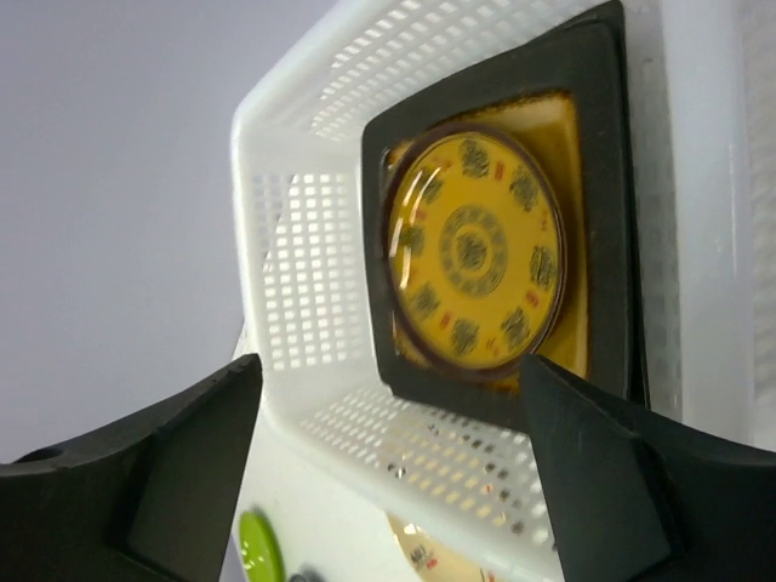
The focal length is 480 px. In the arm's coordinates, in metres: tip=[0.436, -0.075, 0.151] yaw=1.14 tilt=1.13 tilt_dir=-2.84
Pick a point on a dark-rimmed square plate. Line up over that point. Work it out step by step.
Dark-rimmed square plate: pixel (612, 220)
Where the gripper would land: (601, 327)
Error right in the image ≈ 0.004 m
Error up in the image ≈ 0.049 m
Image right, in the arm's axes = (cos(yaw), sin(yaw)) = (cos(1.14), sin(1.14)) = (0.418, 0.909)
Image up, in the arm's axes = (-sin(yaw), cos(yaw)) = (-0.909, 0.418)
Move = error right * image right + error up * image up = 0.004 * (0.418, 0.909) + 0.049 * (-0.909, 0.418) = (-0.043, 0.024) m
Goal = tip + move = (0.436, -0.075) + (-0.043, 0.024) = (0.393, -0.051) m
Length of the move = sqrt((-0.043)^2 + 0.024^2) = 0.049 m
Lined up to begin with (within 0.02 m)? 0.049 >= 0.02, so no
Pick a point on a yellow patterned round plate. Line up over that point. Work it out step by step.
Yellow patterned round plate: pixel (475, 252)
Where the gripper would land: (601, 327)
Error right in the image ≈ -0.070 m
Error up in the image ≈ 0.034 m
Image right, in the arm's axes = (cos(yaw), sin(yaw)) = (cos(1.14), sin(1.14)) = (0.418, 0.909)
Image up, in the arm's axes = (-sin(yaw), cos(yaw)) = (-0.909, 0.418)
Move = error right * image right + error up * image up = -0.070 * (0.418, 0.909) + 0.034 * (-0.909, 0.418) = (-0.060, -0.049) m
Goal = tip + move = (0.436, -0.075) + (-0.060, -0.049) = (0.376, -0.124) m
Length of the move = sqrt((-0.060)^2 + (-0.049)^2) = 0.077 m
Lined up to begin with (within 0.02 m)? 0.077 >= 0.02, so no
